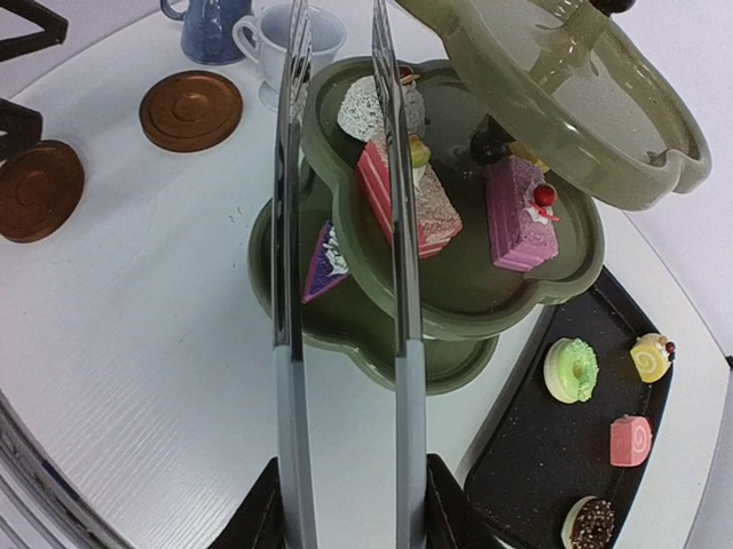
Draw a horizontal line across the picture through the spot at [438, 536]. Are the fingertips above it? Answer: Yes.
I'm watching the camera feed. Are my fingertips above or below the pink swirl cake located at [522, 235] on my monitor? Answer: The fingertips appear below the pink swirl cake located at [522, 235] in the 2D image.
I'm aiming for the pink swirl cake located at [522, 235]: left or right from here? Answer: For alignment with the pink swirl cake located at [522, 235], the direction of travel is right.
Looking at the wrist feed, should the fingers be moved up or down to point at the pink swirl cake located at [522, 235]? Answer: For the fingers to point right at the pink swirl cake located at [522, 235], the wrist-cam view says move up.
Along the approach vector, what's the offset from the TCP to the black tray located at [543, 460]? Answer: Moving straight along its axis, the tool tip reaches the level of the black tray after 16.3 centimeters.
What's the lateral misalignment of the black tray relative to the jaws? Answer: The lateral shift required before the jaws line up with the black tray is 19.5 centimeters right.
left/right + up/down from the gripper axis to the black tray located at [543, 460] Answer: To line the gripper up with the black tray located at [543, 460] in its own frame, it should move 19.5 centimeters right and 23.8 centimeters down.
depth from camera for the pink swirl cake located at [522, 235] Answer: The pink swirl cake located at [522, 235] sits 20.9 centimeters from the camera.
